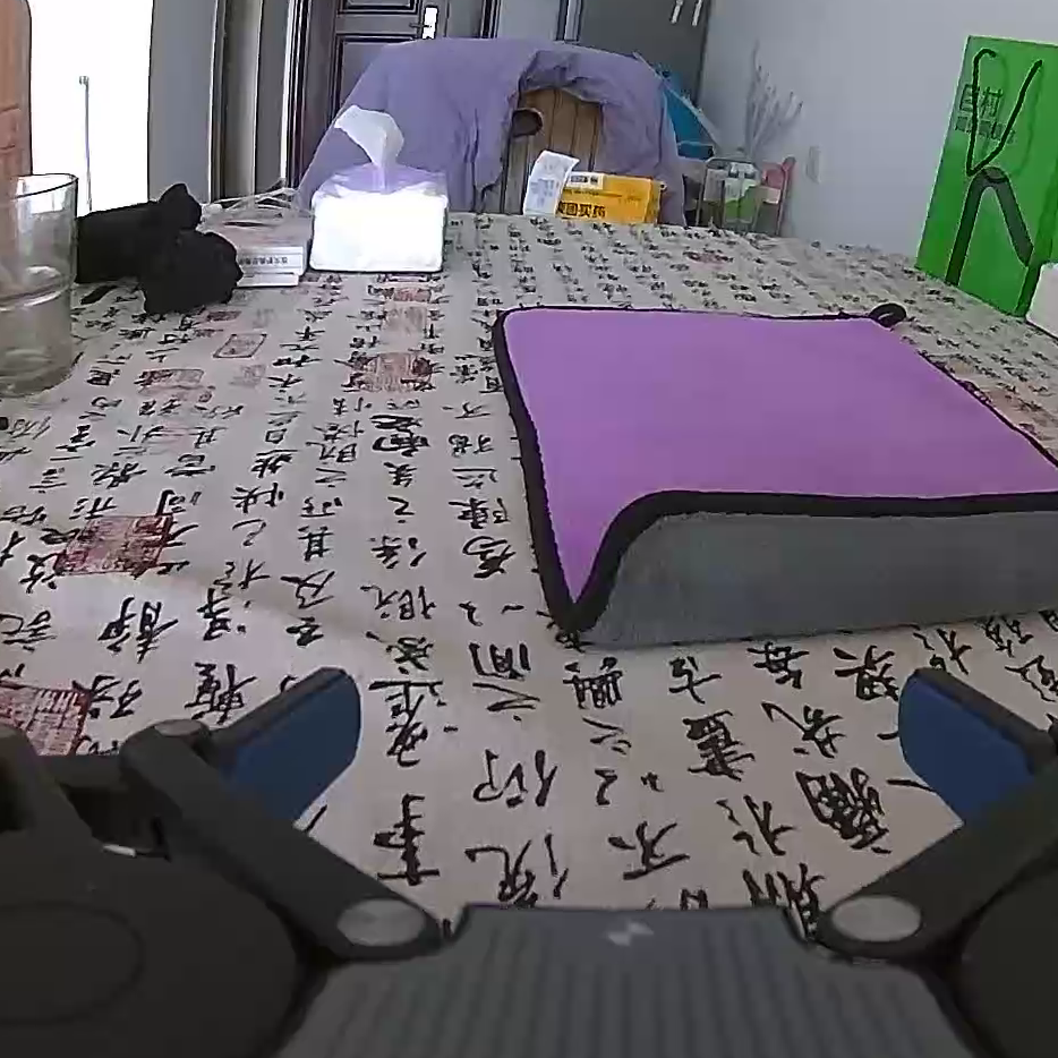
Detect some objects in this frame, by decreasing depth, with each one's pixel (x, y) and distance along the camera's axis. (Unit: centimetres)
1. yellow bag: [593, 196]; 102.7 cm
2. white tissue pack: [383, 215]; 59.0 cm
3. black cloth: [159, 244]; 49.9 cm

